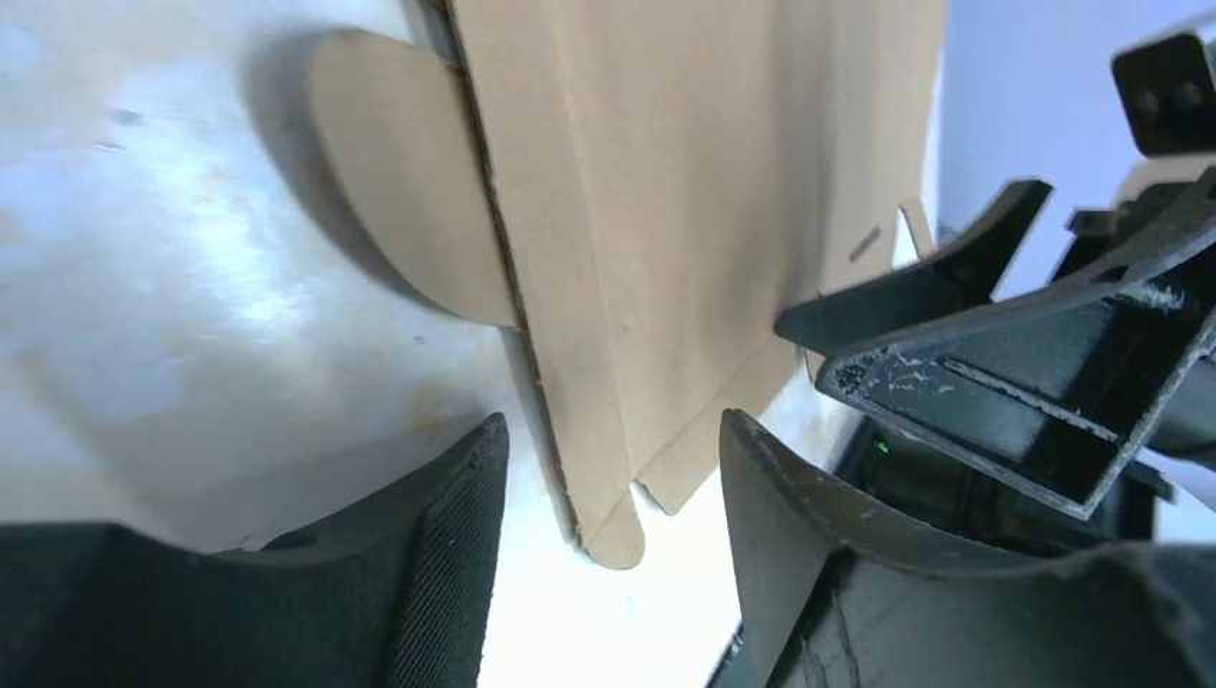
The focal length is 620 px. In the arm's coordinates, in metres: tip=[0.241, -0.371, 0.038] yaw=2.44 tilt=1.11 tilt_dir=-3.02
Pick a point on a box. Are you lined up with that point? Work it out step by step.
Box: at (646, 215)
Where the gripper would land, going straight down: (542, 408)
Offset right in the picture: about 0.043 m
Offset up in the picture: about 0.052 m
Picture right, in the arm's axes = (cos(yaw), sin(yaw)) = (cos(2.44), sin(2.44)) = (-0.764, 0.645)
Picture up, in the arm's axes = (-sin(yaw), cos(yaw)) = (-0.645, -0.764)
Move = offset right * picture right + offset up * picture up = 0.043 * (-0.764, 0.645) + 0.052 * (-0.645, -0.764) = (-0.066, -0.012) m
Goal = tip + move = (0.241, -0.371) + (-0.066, -0.012) = (0.175, -0.383) m
Length of the move = sqrt((-0.066)^2 + (-0.012)^2) = 0.067 m
Lined up (within 0.02 m)? 0.067 >= 0.02, so no
